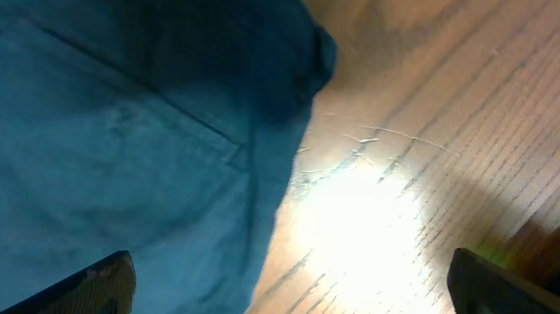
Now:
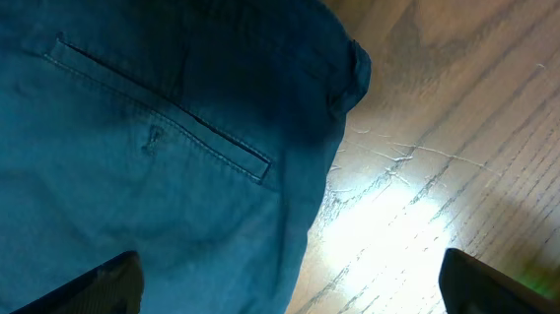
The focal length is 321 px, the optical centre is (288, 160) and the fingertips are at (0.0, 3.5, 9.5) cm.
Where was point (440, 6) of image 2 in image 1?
out of view
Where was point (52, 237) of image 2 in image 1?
[20, 219]
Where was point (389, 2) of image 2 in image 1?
out of view
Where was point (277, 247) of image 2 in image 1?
[246, 226]
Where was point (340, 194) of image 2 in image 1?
[309, 175]
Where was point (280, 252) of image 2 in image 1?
[249, 230]
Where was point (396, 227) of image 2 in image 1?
[363, 205]
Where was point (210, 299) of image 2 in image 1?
[182, 278]
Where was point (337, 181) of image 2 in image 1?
[306, 162]
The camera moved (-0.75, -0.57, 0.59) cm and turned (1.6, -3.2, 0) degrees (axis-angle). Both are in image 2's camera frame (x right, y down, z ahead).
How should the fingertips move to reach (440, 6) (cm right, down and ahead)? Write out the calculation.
In image 1: out of view, so can't triangulate
Estimated depth ≈ 16.7 cm
Right of the camera = (x - centre x) × depth / focal length = (440 - 288) × 16.7 / 321 = 7.9 cm
Down from the camera = (y - centre y) × depth / focal length = (6 - 160) × 16.7 / 321 = -8.0 cm
Offset = (right, down, depth) - fingertips = (7.9, -8.0, 16.7) - (0.0, 3.5, 9.5) = (7.9, -11.5, 7.2) cm
Is that point where the fingertips would close? no
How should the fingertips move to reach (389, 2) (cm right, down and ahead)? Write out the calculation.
In image 1: out of view, so can't triangulate
Estimated depth ≈ 16.9 cm
Right of the camera = (x - centre x) × depth / focal length = (389 - 288) × 16.9 / 321 = 5.3 cm
Down from the camera = (y - centre y) × depth / focal length = (2 - 160) × 16.9 / 321 = -8.3 cm
Offset = (right, down, depth) - fingertips = (5.3, -8.3, 16.9) - (0.0, 3.5, 9.5) = (5.3, -11.8, 7.4) cm
Is that point where the fingertips would close? no
